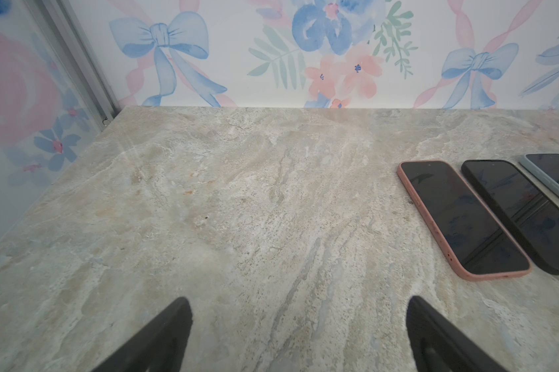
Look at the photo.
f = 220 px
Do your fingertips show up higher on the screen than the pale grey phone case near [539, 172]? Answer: No
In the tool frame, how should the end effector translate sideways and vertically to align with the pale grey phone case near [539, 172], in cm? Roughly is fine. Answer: Right by 33 centimeters and down by 4 centimeters
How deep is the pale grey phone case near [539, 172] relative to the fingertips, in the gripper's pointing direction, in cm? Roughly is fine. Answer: About 21 centimeters
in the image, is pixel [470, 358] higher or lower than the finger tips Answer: Lower
